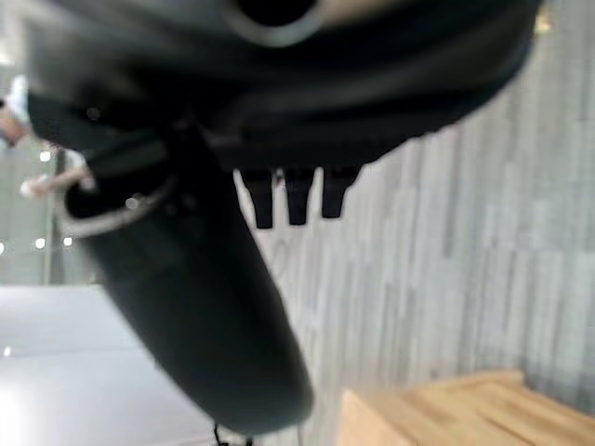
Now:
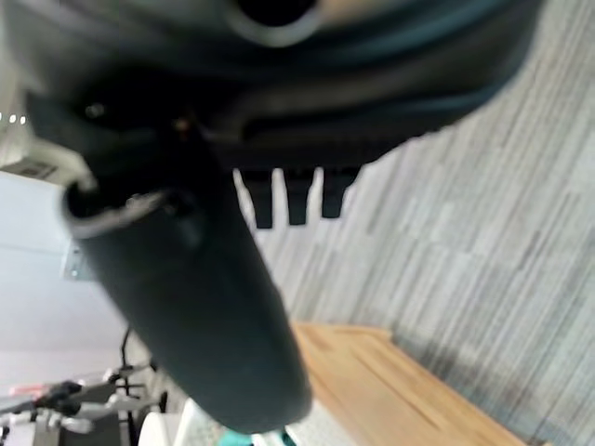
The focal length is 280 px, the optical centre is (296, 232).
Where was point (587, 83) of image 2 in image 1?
out of view
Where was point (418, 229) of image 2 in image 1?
[510, 238]
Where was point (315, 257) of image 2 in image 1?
[392, 299]
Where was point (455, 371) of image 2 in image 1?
out of view
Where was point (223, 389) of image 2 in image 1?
on the gripper
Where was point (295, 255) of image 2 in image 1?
[367, 300]
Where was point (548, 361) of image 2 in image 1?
out of view
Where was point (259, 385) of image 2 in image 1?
on the gripper
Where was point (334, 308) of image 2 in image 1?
[433, 355]
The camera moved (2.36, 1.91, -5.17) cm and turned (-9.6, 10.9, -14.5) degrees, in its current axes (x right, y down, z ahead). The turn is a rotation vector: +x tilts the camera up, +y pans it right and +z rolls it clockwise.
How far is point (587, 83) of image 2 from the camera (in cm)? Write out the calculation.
Same point in image 1: out of view, so can't triangulate
Estimated depth ≈ 61.1 cm
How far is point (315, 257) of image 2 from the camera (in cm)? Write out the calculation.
Same point in image 1: (392, 299)
Lens distortion: small
With the camera's turn undone = (392, 299) rotated by (9.6, -10.9, 14.5) degrees = (321, 263)
Parallax in x = 321 - 315 = 6 px, too small to triangulate
Estimated depth ≈ 126.9 cm
